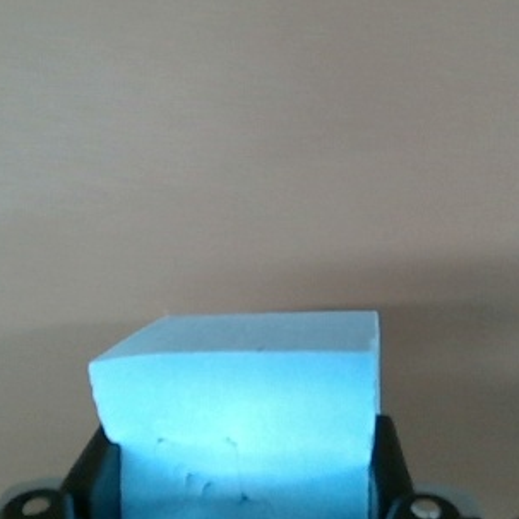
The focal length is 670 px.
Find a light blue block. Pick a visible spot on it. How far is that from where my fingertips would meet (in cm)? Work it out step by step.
Where the fingertips would meet: pixel (253, 447), depth ≈ 16.4 cm
Light blue block: pixel (242, 417), depth ≈ 13.2 cm
Forward = object depth − fingertip depth = 13.2 − 16.4 = -3.2 cm
Right of the fingertips ≈ 0.0 cm
Down from the fingertips ≈ -1.8 cm
Straight-line distance = √(forward² + right² + down²) = √((-3.2)² + 0.0² + (-1.8)²) = 3.7 cm
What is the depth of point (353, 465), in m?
0.131
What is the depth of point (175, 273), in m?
0.276
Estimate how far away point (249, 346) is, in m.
0.139
